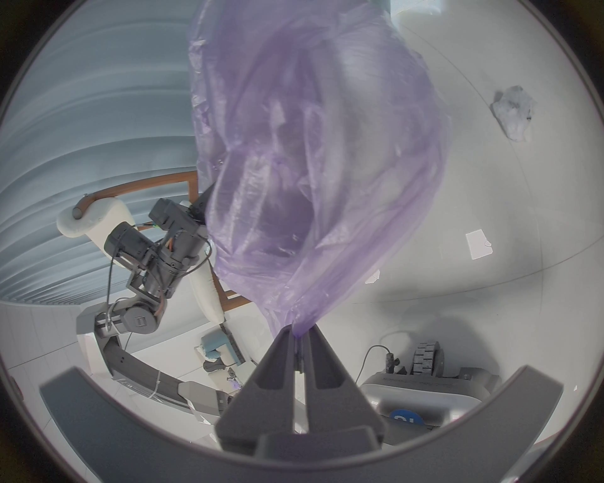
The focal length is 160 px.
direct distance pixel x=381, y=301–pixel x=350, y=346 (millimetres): 299
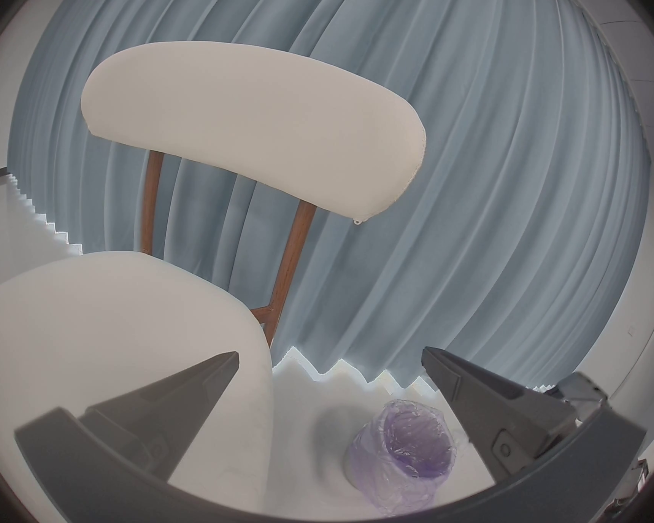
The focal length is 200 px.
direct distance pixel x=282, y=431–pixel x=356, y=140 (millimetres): 705
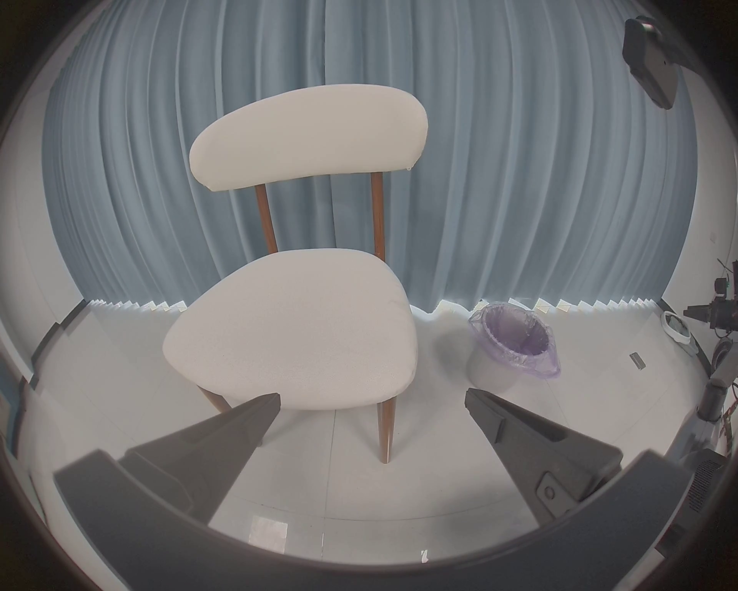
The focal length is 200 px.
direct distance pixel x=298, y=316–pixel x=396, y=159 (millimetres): 322
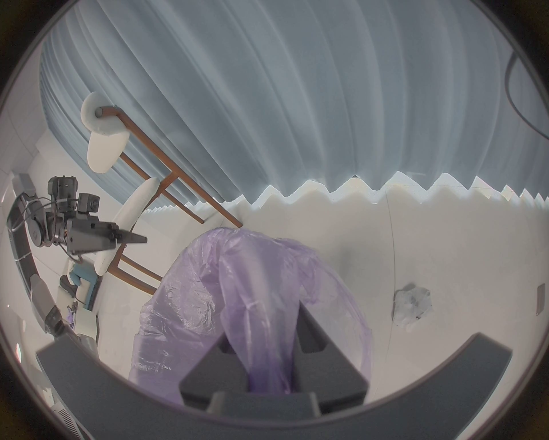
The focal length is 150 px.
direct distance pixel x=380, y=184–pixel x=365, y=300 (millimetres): 381
